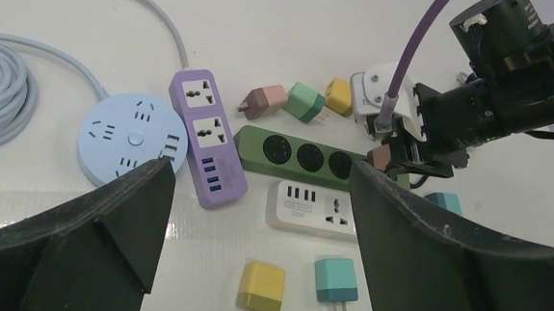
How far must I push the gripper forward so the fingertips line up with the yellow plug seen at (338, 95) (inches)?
Approx. 11.2 in.

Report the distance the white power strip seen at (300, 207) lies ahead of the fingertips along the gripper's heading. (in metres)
Approx. 0.116 m.

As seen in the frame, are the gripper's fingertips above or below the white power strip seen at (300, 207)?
Above.

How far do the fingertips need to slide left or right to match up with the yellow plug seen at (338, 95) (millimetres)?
93 mm right.

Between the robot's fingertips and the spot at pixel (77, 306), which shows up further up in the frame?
The robot's fingertips.

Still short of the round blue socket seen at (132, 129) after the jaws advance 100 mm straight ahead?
Yes.

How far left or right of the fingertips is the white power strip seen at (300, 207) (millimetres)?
34 mm right.

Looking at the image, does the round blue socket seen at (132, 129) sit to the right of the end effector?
No.

